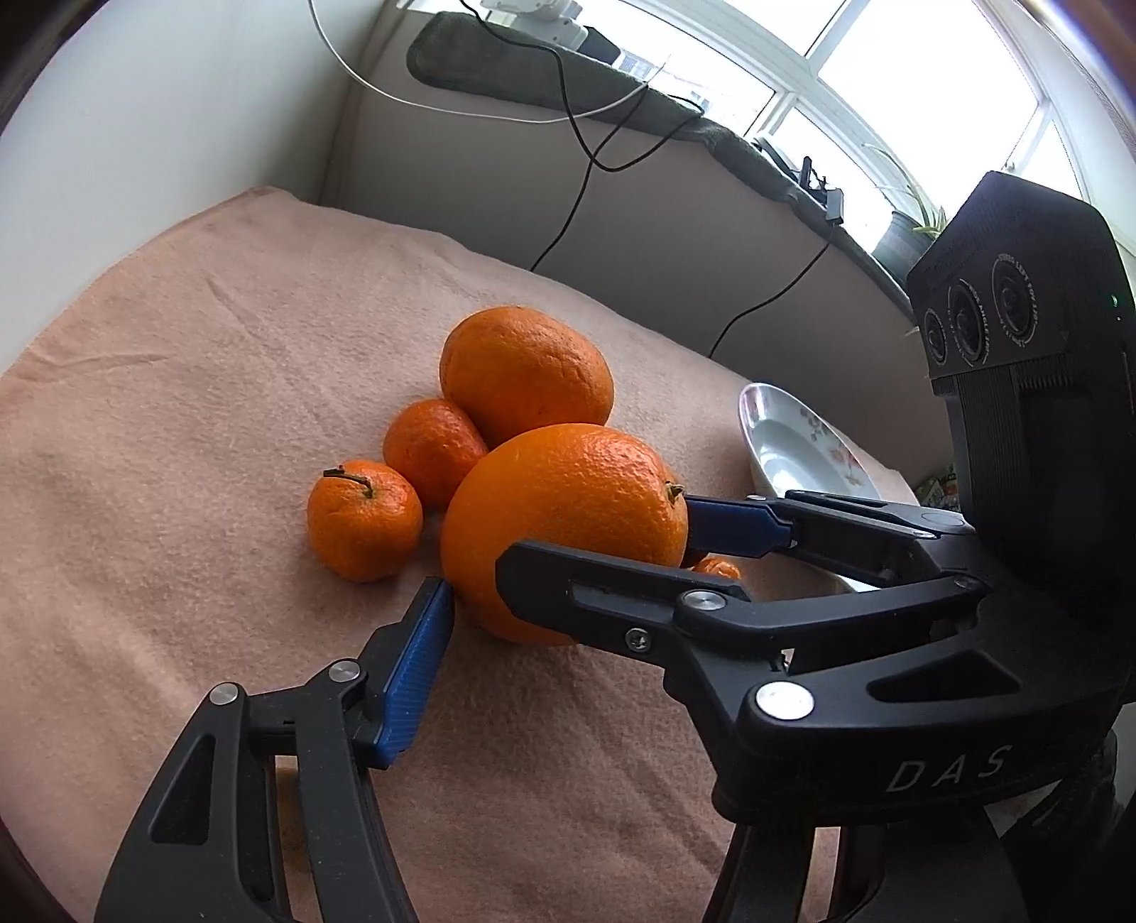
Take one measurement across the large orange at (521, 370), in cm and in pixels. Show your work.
Real size ≈ 6.3 cm
Edge pixels: (441, 387), (601, 354)
Size in pixels = √((601 − 441)² + (387 − 354)²) = 163 px
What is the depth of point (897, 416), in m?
0.595
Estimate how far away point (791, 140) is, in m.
0.847
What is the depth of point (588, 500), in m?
0.104
